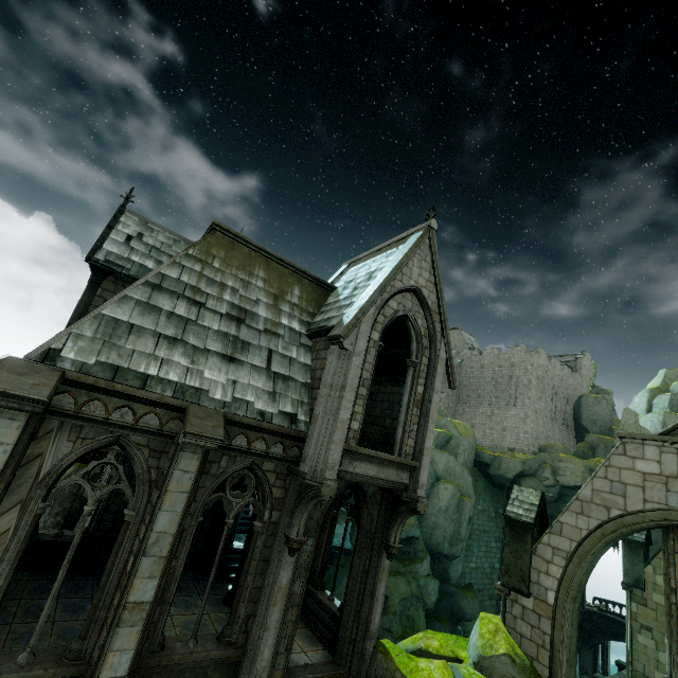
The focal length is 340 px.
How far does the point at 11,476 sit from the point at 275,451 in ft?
17.5

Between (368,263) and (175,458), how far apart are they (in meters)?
10.1

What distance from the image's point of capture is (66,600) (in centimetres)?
1016

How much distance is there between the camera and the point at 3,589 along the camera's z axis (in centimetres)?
643

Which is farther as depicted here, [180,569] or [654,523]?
[654,523]

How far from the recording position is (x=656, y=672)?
1636 centimetres

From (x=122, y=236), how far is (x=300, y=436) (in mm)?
9515

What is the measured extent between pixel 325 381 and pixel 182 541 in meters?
5.25

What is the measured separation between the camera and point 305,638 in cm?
1131

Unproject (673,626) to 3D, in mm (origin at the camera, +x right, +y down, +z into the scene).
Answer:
(9012, 7755, 9141)

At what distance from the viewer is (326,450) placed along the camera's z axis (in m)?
9.25

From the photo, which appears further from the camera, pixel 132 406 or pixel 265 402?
pixel 265 402

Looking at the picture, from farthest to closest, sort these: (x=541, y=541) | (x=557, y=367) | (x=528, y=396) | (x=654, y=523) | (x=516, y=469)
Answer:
1. (x=557, y=367)
2. (x=528, y=396)
3. (x=516, y=469)
4. (x=541, y=541)
5. (x=654, y=523)

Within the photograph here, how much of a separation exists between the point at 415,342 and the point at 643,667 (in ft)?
67.9

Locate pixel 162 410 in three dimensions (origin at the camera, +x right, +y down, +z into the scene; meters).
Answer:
(-4.08, 1.65, 7.83)

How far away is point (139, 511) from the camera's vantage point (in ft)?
25.3

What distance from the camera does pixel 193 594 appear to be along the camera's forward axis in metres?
12.2

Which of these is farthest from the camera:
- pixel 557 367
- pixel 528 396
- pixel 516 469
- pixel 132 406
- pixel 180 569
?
pixel 557 367

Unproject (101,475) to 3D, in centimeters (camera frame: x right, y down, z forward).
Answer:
(-1507, 863, 2148)

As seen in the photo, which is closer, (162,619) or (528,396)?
(162,619)

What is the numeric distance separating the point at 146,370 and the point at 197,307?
96.0 inches

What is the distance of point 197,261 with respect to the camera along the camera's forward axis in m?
10.6

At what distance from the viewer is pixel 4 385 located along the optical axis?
5.89 meters
